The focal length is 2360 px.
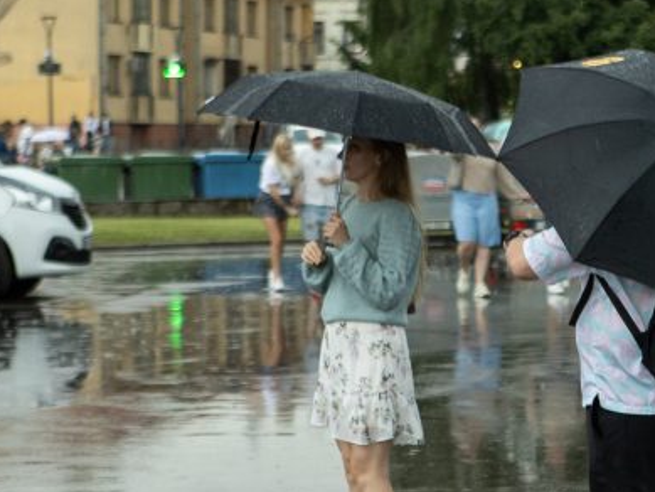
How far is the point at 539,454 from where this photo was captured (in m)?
11.3

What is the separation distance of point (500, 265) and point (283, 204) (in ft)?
16.2

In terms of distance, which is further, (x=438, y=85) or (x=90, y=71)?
(x=90, y=71)

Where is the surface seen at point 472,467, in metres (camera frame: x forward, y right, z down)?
(10.88, 0.67, 1.02)

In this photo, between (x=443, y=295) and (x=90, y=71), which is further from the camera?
(x=90, y=71)

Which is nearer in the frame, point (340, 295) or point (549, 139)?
point (549, 139)

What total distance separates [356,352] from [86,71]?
71.1 m

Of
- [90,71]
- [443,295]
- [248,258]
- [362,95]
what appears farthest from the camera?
[90,71]

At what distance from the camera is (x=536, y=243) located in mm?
6386

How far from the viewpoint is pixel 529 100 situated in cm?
641

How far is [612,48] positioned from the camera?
60.0m

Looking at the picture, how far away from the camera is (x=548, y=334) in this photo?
18.3 m

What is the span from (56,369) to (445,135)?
8.99 metres

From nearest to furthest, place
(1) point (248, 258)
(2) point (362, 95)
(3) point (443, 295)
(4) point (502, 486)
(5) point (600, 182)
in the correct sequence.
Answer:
(5) point (600, 182) < (2) point (362, 95) < (4) point (502, 486) < (3) point (443, 295) < (1) point (248, 258)

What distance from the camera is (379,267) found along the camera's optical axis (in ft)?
25.1

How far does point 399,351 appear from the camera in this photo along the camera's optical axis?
7.76 m

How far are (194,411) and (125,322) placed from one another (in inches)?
274

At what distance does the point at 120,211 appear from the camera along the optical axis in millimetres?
46387

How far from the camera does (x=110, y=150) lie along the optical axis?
69.9 m

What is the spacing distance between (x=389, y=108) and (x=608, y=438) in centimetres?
161

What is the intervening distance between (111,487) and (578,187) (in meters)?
4.76

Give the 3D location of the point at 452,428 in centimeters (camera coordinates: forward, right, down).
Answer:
(1237, 65, 96)

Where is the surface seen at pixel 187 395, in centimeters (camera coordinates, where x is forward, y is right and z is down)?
(1438, -84, 90)
